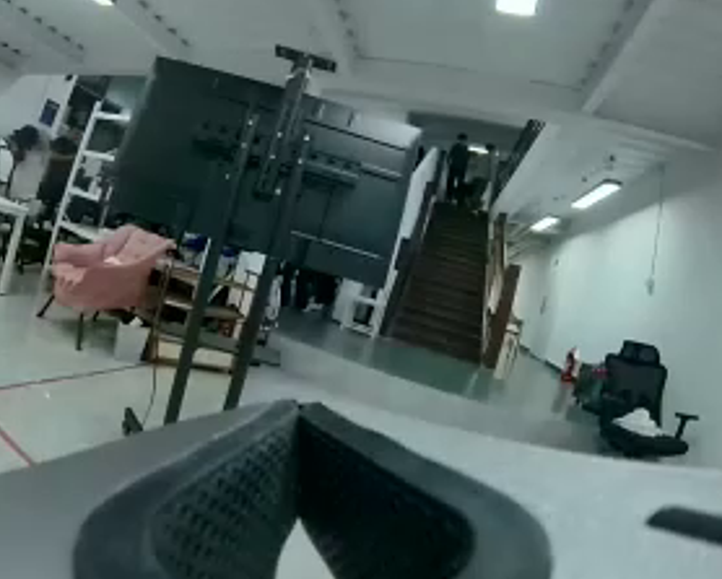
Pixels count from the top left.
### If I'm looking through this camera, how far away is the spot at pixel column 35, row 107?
~159.2 in

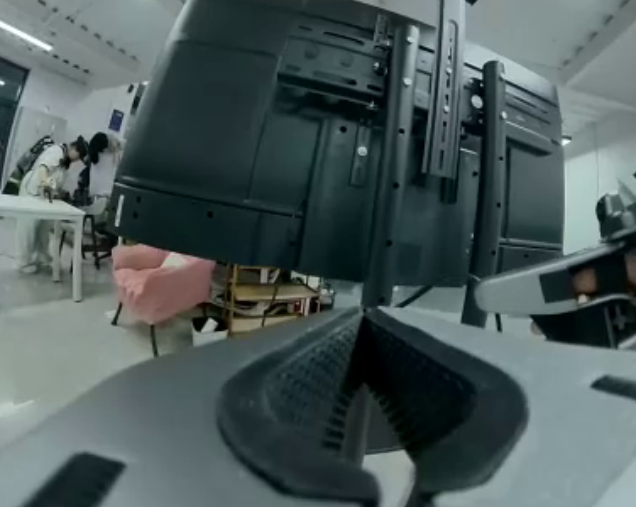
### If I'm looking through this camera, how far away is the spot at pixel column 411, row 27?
~12.8 in

